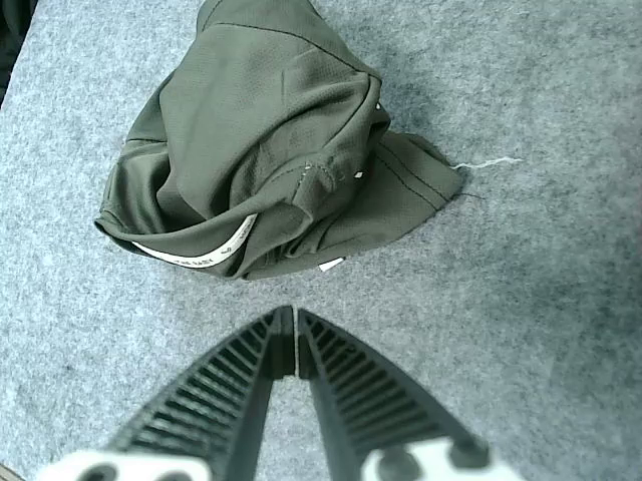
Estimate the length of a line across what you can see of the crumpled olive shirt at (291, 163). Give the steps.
True span ≈ 11.8 cm
Edges: (226, 277), (354, 56)
Apparent span = √((354 − 226)² + (277 − 56)²) = 255 px
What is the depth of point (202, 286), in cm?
27.1
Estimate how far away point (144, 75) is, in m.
0.321
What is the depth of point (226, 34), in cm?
19.5
